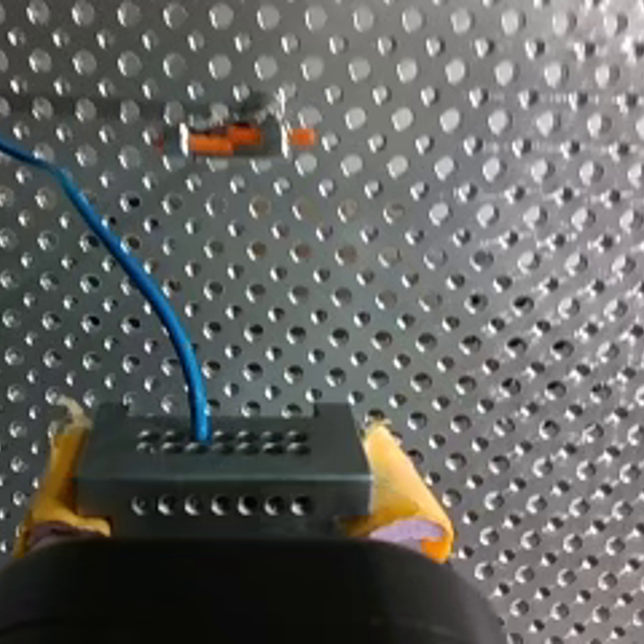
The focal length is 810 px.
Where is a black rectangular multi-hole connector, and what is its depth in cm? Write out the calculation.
Location: (275, 481)
Edge pixels: (76, 470), (368, 470)
Apparent size = 368 - 76 = 292 px
Actual size ~ 4.0 cm
Distance from the camera = focal length * actual size / apparent size = 810 * 4.0 / 292 = 11.1 cm
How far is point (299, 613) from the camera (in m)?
0.07
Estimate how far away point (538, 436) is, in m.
0.38
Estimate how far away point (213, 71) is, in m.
0.35
